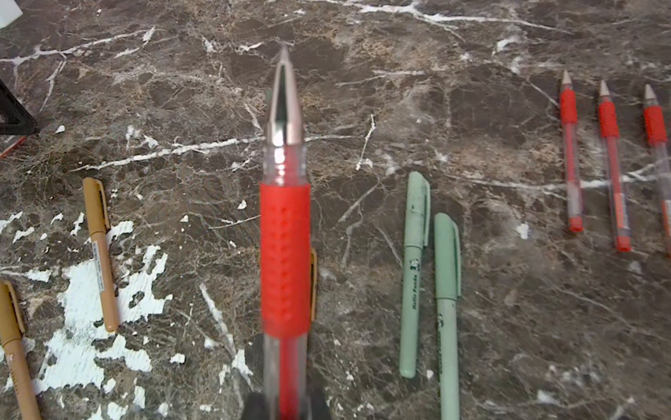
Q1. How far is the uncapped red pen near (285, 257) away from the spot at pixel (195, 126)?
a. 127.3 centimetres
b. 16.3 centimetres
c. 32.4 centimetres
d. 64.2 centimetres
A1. c. 32.4 centimetres

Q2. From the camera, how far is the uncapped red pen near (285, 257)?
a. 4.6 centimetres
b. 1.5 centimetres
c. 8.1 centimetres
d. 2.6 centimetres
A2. c. 8.1 centimetres

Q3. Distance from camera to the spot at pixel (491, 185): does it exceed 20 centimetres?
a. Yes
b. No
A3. a. Yes

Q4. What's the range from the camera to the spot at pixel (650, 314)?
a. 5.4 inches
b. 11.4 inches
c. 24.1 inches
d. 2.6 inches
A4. b. 11.4 inches

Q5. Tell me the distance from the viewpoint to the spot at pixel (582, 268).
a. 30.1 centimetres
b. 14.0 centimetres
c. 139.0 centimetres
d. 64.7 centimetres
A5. a. 30.1 centimetres

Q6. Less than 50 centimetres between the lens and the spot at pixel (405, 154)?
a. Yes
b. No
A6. a. Yes

